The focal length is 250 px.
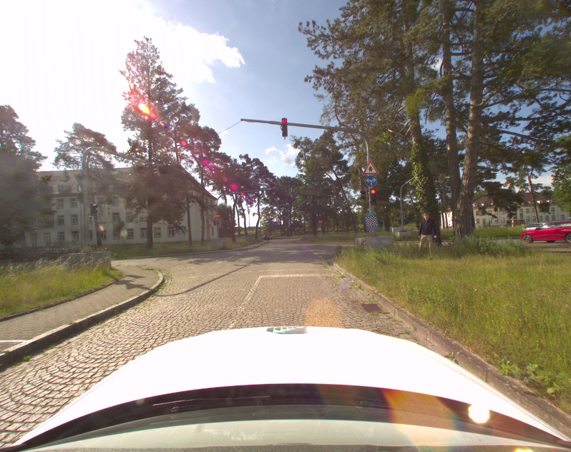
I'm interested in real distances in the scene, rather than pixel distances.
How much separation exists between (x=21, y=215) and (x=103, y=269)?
28.0 metres

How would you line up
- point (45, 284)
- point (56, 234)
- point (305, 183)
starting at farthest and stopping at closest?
point (56, 234)
point (305, 183)
point (45, 284)

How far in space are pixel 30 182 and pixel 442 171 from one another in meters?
39.8

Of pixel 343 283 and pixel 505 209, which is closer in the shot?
pixel 343 283

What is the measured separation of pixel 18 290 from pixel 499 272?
11.7 metres

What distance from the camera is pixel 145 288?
8.00m

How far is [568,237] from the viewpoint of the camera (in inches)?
624

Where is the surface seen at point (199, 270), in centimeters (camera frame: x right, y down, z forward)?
(-419, 214, 1200)

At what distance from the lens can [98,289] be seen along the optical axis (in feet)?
25.3

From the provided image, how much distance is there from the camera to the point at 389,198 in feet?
137

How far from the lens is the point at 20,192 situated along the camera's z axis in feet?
80.0

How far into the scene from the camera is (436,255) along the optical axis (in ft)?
31.9

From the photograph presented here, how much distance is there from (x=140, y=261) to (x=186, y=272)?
9.32 m

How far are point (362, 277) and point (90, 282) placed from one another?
8.91 meters

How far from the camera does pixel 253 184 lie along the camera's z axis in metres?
34.5

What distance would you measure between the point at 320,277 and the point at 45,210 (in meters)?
32.0

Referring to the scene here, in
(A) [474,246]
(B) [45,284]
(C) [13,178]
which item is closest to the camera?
(B) [45,284]

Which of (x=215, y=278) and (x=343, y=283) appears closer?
(x=343, y=283)

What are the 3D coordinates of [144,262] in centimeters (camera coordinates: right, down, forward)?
(-1041, 262, 1822)

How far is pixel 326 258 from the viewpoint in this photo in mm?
14238

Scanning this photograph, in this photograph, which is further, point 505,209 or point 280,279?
point 505,209

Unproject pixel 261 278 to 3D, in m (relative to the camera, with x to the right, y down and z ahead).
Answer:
(-0.83, 1.78, 8.50)

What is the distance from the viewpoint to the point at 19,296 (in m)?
5.86
